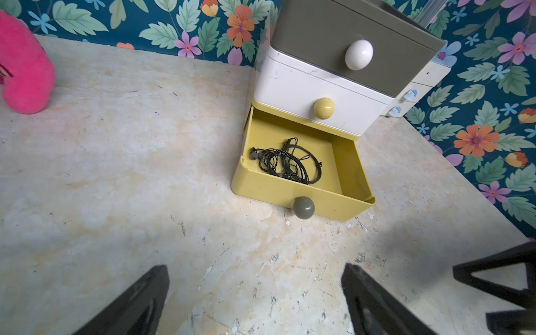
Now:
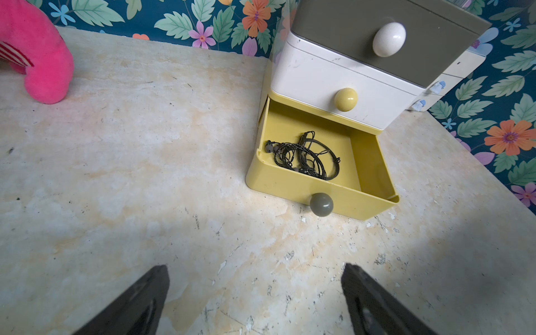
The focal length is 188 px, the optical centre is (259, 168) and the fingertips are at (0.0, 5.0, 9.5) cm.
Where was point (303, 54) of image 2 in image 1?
[282, 67]
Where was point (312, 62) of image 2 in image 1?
[291, 74]
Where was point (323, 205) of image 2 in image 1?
[305, 208]
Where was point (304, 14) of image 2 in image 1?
[282, 31]
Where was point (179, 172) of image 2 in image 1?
[164, 180]
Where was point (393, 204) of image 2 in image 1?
[370, 205]
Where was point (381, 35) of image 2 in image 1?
[351, 51]
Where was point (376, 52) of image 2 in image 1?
[348, 65]
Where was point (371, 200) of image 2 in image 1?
[350, 201]
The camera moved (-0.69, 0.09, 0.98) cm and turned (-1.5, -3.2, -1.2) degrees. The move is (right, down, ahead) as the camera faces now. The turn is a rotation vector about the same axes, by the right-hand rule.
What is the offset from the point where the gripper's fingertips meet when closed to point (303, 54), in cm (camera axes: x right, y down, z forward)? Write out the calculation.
Same point in image 1: (282, 67)
Lens distortion: small
Without the rotation = (282, 67) rotated by (1.5, 3.2, 1.2) degrees = (295, 60)
Shift in x = 295 − 303 = -8 px, too small to triangulate
Estimated depth ≈ 22.6 cm
Right of the camera ≈ 5.3 cm
Down from the camera ≈ -12.9 cm
From the fingertips = (right, down, depth) − fingertips = (5.3, -12.9, 22.6) − (0.0, 5.0, 9.5) = (5.3, -17.9, 13.1) cm
Is that point where the fingertips would close? no
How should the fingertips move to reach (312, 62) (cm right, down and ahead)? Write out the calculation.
Same point in image 1: (291, 74)
Lens distortion: small
Without the rotation = (291, 74) rotated by (1.5, 3.2, 1.2) degrees = (305, 67)
Shift in x = 305 − 312 = -7 px, too small to triangulate
Estimated depth ≈ 23.2 cm
Right of the camera ≈ 6.6 cm
Down from the camera ≈ -12.3 cm
From the fingertips = (right, down, depth) − fingertips = (6.6, -12.3, 23.2) − (0.0, 5.0, 9.5) = (6.6, -17.3, 13.7) cm
Is that point where the fingertips would close? no
